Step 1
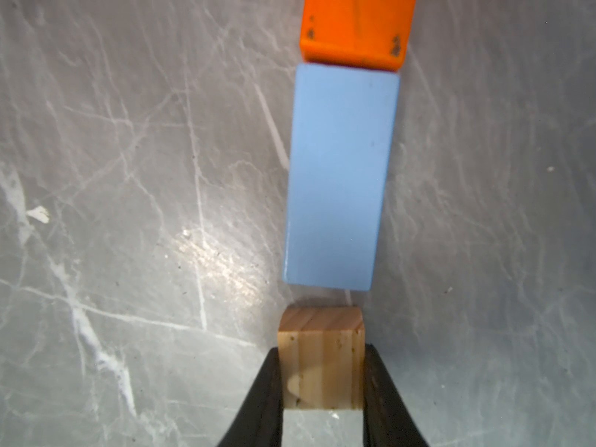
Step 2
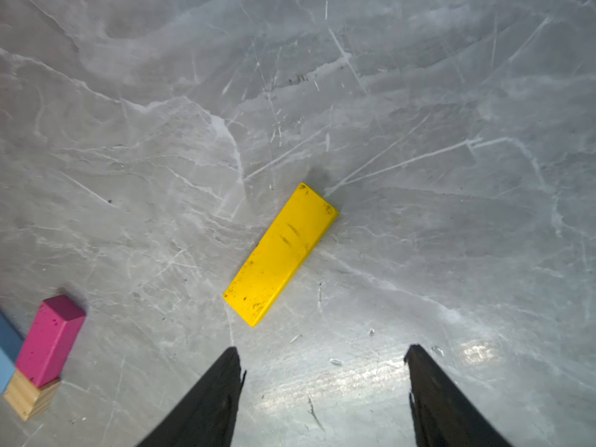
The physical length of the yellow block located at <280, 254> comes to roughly 9.0 cm.
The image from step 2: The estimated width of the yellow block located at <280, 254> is 3.0 cm.
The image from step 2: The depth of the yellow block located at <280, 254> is 16.0 cm.
